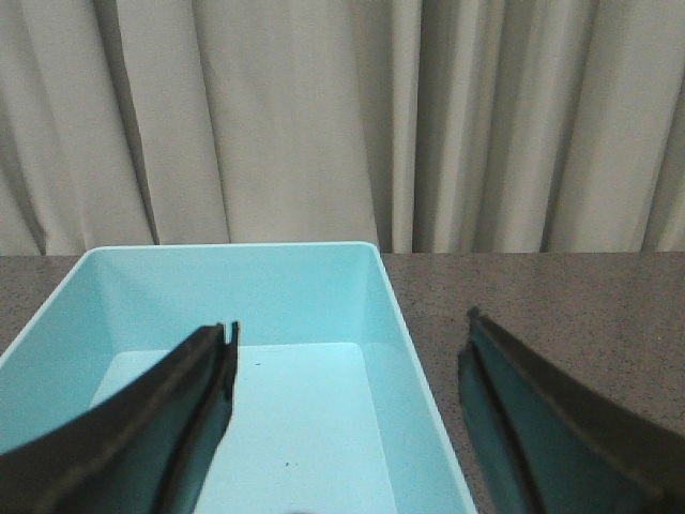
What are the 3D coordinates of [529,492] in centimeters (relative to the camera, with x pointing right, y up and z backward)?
(3.0, -4.1, -8.4)

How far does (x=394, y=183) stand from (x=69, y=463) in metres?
0.60

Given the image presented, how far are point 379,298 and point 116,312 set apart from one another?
224 millimetres

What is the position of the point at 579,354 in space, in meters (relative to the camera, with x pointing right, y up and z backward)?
(0.217, -0.112, -0.486)

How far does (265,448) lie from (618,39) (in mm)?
561

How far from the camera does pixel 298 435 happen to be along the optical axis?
0.38m

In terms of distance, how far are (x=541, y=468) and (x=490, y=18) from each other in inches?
23.39

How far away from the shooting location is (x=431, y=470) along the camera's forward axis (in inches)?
10.25

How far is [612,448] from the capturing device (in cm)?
6.7

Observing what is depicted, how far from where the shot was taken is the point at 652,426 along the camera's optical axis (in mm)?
72

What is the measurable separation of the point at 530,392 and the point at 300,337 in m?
0.40

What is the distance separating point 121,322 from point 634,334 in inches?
18.84

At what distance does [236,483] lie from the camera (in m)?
0.34

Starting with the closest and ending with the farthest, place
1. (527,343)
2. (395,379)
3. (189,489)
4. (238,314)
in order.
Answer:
1. (189,489)
2. (395,379)
3. (238,314)
4. (527,343)

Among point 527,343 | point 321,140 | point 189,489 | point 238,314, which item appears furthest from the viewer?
point 321,140

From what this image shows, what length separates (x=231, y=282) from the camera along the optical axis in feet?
1.47

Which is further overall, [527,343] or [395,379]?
[527,343]

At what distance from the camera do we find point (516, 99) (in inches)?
24.92

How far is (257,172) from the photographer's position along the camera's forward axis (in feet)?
2.05

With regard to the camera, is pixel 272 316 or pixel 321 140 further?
pixel 321 140

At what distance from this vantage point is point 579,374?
460mm

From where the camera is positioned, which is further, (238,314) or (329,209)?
(329,209)

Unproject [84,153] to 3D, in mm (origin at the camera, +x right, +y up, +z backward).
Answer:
(-280, 86, -571)
